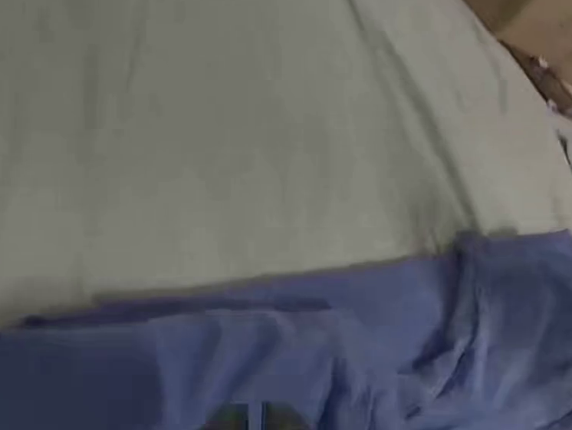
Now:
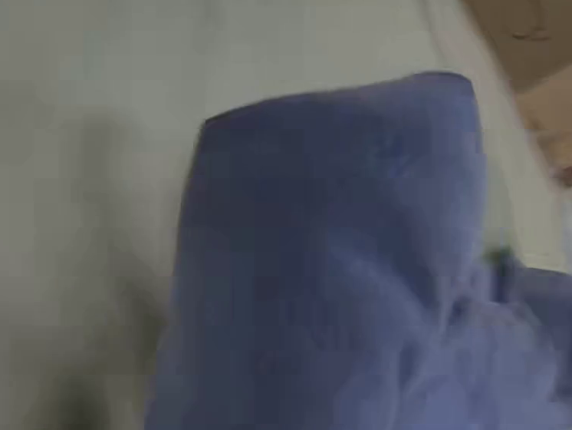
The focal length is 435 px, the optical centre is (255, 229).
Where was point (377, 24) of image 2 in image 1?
[257, 31]
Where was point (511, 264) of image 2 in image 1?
[471, 249]
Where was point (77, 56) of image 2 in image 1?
out of view
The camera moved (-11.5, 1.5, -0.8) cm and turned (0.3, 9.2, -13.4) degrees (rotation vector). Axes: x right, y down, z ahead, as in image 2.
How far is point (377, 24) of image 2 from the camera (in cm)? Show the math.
In image 1: (257, 31)
Lens distortion: too large to triangulate
Estimated depth ≈ 32.8 cm
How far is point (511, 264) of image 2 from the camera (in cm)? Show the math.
In image 1: (471, 249)
Lens distortion: too large to triangulate
Estimated depth ≈ 32.8 cm
